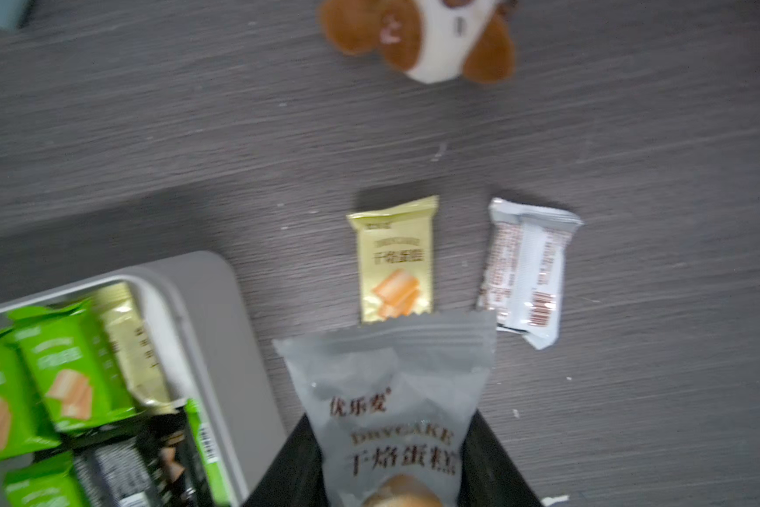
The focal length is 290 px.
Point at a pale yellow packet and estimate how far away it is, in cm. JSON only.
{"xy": [394, 230], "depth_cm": 17.9}
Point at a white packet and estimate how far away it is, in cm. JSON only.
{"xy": [374, 403], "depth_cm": 7.0}
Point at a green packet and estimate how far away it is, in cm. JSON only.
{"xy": [61, 341], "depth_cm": 17.1}
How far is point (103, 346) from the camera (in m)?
0.179
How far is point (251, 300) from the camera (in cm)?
20.1
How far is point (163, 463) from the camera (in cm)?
18.9
